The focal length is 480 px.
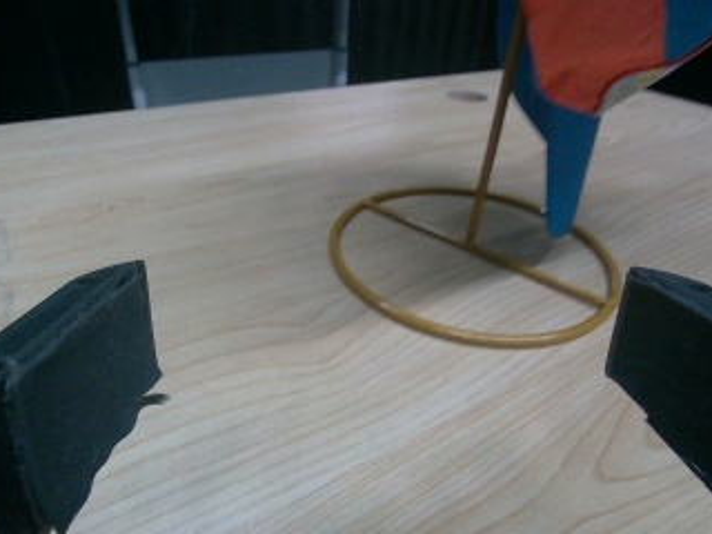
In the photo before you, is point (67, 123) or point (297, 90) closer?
point (67, 123)

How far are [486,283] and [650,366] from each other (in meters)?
0.17

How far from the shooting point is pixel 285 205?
0.32m

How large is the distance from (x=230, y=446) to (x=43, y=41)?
155.3cm

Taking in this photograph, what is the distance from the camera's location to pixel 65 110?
1.41m

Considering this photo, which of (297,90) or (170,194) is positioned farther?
(297,90)

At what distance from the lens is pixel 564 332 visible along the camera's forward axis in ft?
0.73

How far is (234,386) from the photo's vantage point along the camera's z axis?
188 millimetres

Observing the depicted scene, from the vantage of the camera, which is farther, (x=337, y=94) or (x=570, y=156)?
(x=337, y=94)

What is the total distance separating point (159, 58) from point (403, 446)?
5.747 ft

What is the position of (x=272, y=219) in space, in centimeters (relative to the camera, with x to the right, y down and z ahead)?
(-5.2, -3.0, 30.0)

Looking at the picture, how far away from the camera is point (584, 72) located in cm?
19.2

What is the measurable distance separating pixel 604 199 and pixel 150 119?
1.292 ft

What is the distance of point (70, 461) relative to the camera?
0.06 metres

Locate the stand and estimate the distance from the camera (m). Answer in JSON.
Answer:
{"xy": [477, 268], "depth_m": 0.267}

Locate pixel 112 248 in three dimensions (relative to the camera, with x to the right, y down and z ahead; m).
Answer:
(-0.136, -0.011, 0.262)

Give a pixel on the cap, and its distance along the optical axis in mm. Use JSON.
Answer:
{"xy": [599, 56], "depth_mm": 187}

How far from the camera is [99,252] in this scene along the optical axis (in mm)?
258

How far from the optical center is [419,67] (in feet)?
8.42
